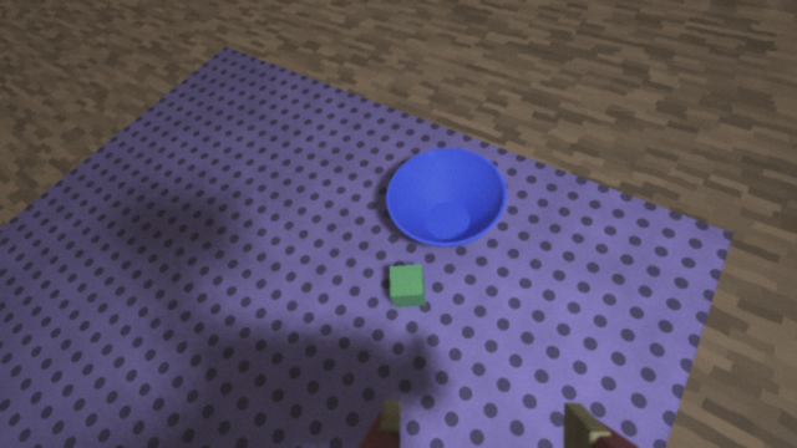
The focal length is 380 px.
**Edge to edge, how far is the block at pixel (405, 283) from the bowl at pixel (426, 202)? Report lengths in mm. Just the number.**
20

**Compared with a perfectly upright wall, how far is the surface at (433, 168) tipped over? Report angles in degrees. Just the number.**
30

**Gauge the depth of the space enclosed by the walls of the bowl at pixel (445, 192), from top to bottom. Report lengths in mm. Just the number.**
52

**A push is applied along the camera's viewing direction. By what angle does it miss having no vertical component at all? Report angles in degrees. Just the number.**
58

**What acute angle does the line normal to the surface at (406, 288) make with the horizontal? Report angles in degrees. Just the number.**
89

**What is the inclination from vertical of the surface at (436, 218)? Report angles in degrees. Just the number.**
90

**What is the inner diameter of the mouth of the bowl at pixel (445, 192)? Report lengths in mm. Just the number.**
114

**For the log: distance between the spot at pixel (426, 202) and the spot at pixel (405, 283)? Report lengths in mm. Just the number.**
108

